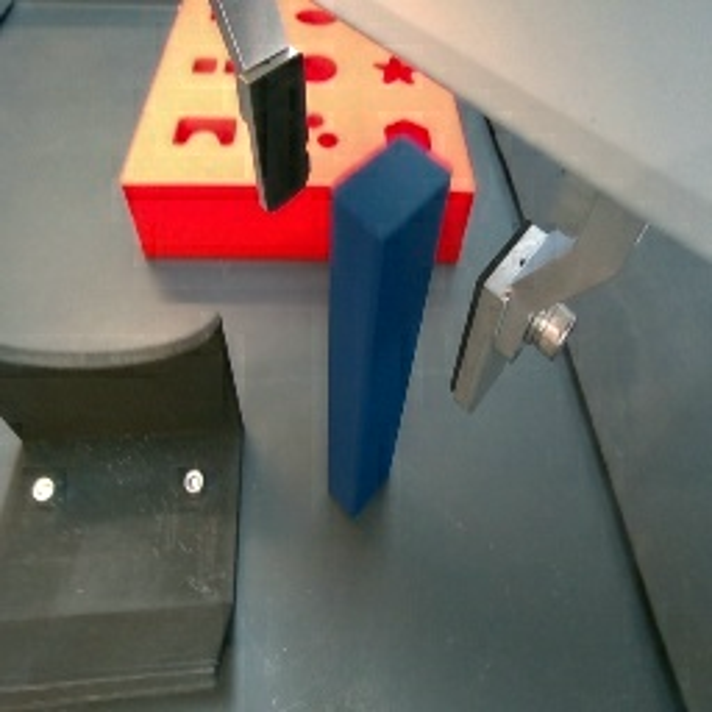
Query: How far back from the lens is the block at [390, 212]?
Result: approximately 11.6 cm
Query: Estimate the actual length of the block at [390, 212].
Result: approximately 14.4 cm
